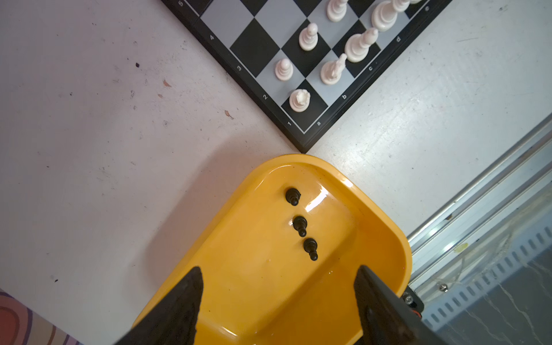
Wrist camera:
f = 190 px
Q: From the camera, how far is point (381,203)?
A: 21.9 centimetres
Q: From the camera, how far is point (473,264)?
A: 23.6 centimetres
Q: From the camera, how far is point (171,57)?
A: 18.1 centimetres
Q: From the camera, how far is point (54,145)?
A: 19.6 centimetres
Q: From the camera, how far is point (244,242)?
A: 21.9 centimetres
